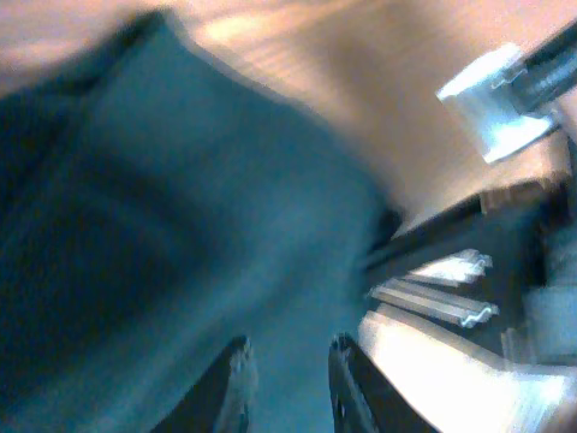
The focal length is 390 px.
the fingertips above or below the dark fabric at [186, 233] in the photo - Below.
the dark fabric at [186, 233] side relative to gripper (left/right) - Left.
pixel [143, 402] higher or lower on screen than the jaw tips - Lower.
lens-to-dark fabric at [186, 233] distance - 7 in.
